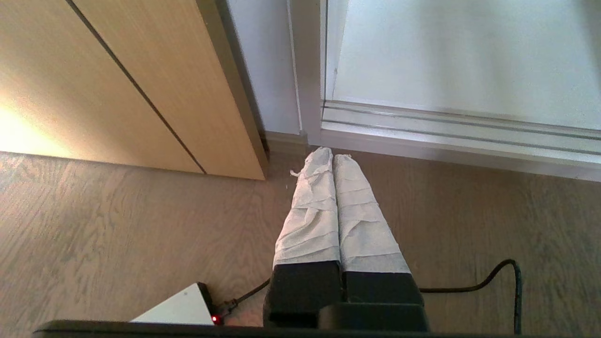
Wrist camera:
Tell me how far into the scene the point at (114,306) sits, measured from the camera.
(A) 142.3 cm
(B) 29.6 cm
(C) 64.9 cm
C
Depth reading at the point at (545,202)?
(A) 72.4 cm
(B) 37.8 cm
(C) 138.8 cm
A
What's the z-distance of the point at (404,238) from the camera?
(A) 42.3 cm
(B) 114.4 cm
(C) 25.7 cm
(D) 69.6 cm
D
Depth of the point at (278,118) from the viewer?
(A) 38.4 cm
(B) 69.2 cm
B
